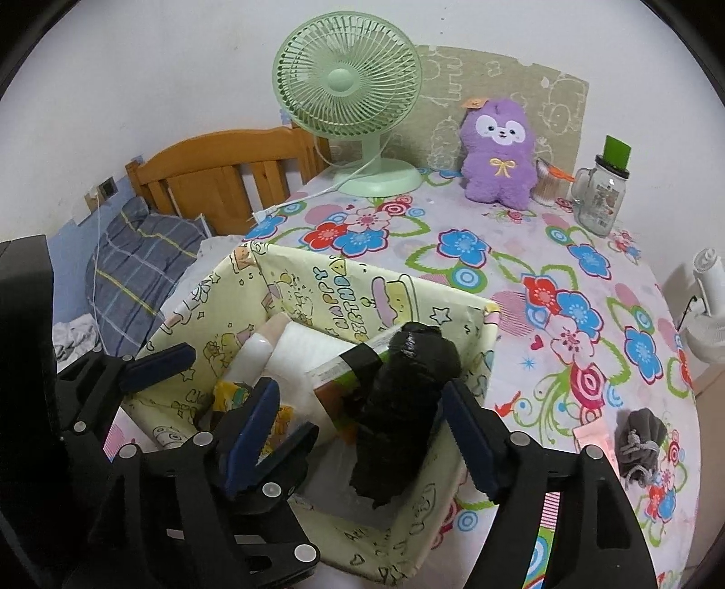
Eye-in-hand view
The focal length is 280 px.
Prompt: If I'm looking through this camera, how far away is the yellow cartoon-print fabric box at pixel <448, 461>? No need to be exact.
Response: ~4 in

Prompt: Tell me how far into the scene the carton at pixel <345, 376> sits, measured from the camera. No need to be exact.
Response: ~6 in

Prompt: Tell me how far it is between the yellow cartoon-print fabric box at pixel <448, 461> and the cartoon-print tissue pack at pixel <227, 390>. No need to be exact.
Response: ~6 in

Prompt: What's the range from the camera to the purple plush at pixel <496, 149>? No need to be exact.
Response: ~14 in

